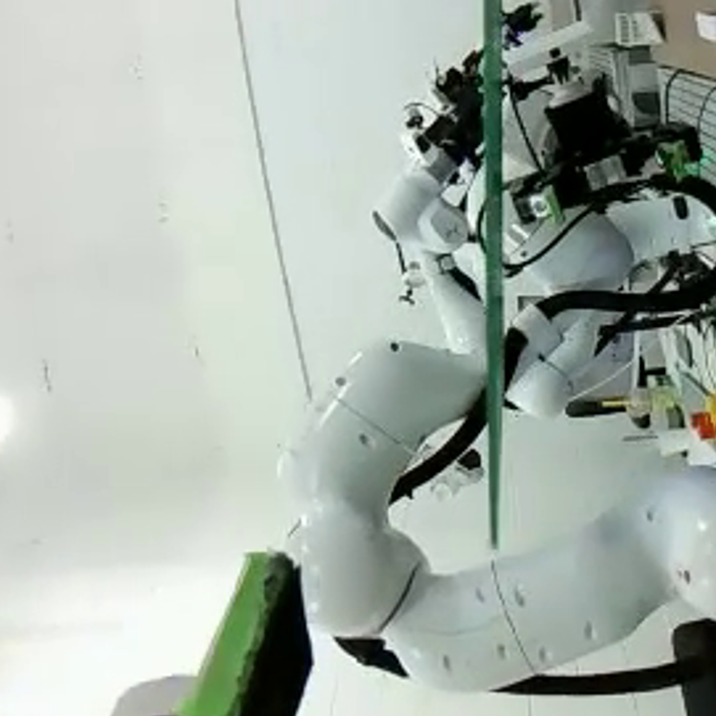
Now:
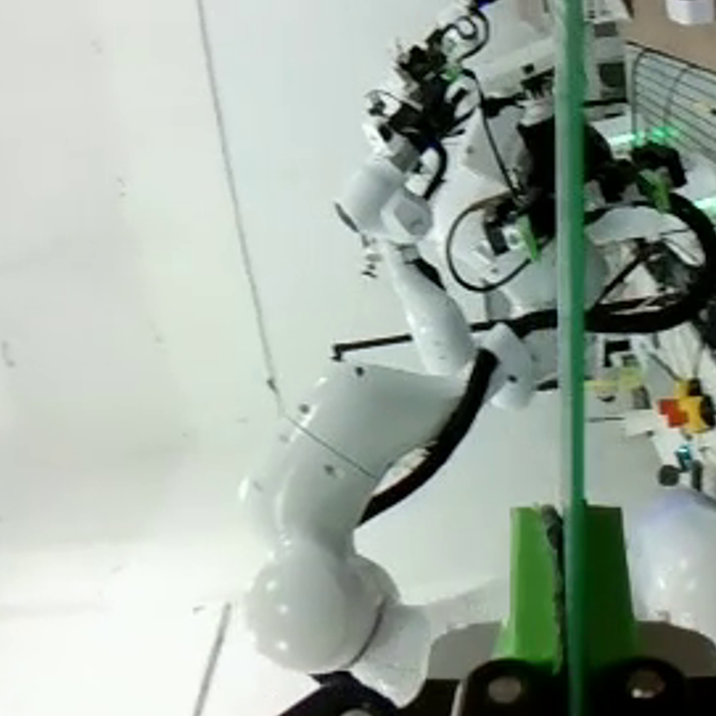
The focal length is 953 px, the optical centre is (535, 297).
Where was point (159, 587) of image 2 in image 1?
[194, 606]
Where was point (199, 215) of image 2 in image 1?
[239, 240]
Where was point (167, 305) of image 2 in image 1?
[207, 329]
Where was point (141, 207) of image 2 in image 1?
[181, 232]
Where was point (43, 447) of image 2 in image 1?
[81, 469]
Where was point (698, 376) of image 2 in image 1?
out of view
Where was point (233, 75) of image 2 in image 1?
[274, 102]
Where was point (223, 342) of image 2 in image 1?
[261, 366]
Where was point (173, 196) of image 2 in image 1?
[213, 222]
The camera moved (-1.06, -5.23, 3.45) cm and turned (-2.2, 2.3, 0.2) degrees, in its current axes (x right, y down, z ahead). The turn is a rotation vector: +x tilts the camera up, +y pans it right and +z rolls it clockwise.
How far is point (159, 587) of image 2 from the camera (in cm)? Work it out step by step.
Same point in image 1: (194, 606)
Lens distortion: too large to triangulate
Depth ≈ 389.6 cm
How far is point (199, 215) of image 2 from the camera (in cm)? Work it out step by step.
Same point in image 1: (239, 240)
Lens distortion: too large to triangulate
Depth ≈ 489.3 cm
